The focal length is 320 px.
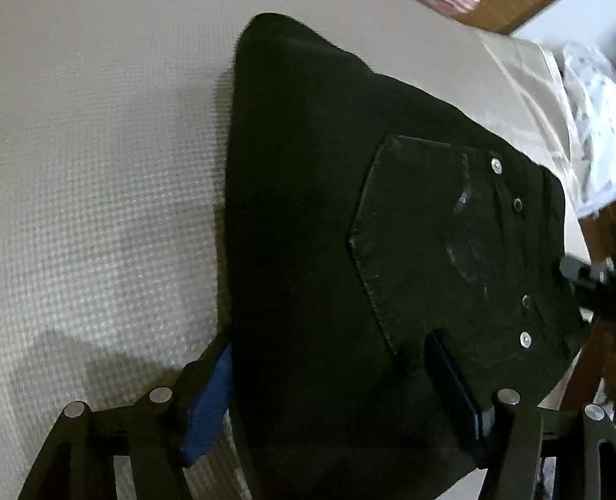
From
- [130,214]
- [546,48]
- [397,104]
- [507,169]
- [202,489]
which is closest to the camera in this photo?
[202,489]

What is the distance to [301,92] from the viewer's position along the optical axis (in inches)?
5.05

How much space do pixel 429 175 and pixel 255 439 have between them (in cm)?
13.8

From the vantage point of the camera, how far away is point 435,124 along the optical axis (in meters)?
0.155

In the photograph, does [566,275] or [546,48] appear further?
[546,48]

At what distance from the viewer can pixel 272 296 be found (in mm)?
110

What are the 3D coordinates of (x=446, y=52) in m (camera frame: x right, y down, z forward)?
(0.185, -0.274, 0.351)

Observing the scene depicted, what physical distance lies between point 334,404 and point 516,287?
134 mm

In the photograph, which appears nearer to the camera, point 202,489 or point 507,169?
point 202,489

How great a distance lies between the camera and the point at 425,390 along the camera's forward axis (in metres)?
0.109

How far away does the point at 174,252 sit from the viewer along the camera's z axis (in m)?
0.119

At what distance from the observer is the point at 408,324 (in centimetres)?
11.7

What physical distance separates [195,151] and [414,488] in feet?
0.558

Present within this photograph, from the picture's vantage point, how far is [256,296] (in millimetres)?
112

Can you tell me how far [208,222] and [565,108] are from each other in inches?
40.66

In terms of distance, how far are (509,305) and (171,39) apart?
255mm

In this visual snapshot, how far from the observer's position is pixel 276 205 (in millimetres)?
118

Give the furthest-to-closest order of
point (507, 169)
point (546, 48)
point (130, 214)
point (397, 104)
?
point (546, 48), point (507, 169), point (397, 104), point (130, 214)

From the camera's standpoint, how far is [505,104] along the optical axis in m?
0.404

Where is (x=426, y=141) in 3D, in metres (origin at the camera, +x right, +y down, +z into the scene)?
(0.059, -0.055, 0.148)

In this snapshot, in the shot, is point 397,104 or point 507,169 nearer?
point 397,104

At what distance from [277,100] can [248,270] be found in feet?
0.239

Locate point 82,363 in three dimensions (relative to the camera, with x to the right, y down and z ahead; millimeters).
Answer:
(-81, 40, 88)
